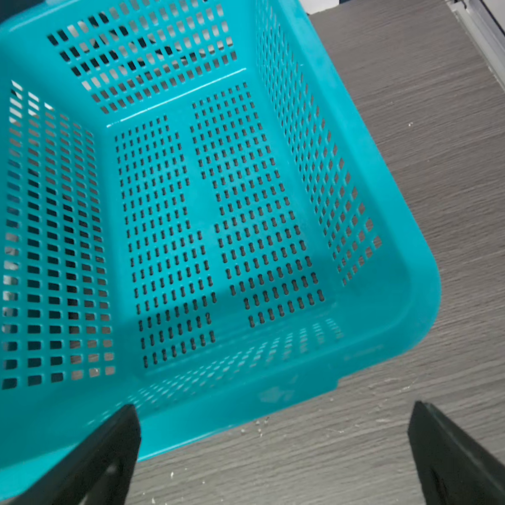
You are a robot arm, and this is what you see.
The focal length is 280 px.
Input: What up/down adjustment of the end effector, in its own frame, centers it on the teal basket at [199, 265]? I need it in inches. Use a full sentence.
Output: The up/down offset of the teal basket at [199, 265] from the tool axis, in the end effector's frame, is 1.5in down.
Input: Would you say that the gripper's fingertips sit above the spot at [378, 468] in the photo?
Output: Yes.
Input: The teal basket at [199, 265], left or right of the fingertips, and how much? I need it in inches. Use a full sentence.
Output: To be in line with the teal basket at [199, 265], the fingertips should slide 3.1in left.
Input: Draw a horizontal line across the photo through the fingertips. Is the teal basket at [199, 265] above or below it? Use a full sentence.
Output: In the photo, the teal basket at [199, 265] is above the fingertips.
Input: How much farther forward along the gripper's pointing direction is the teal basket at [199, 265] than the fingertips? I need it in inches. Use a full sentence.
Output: To be level with the teal basket at [199, 265], the gripper must still advance 6.7in.
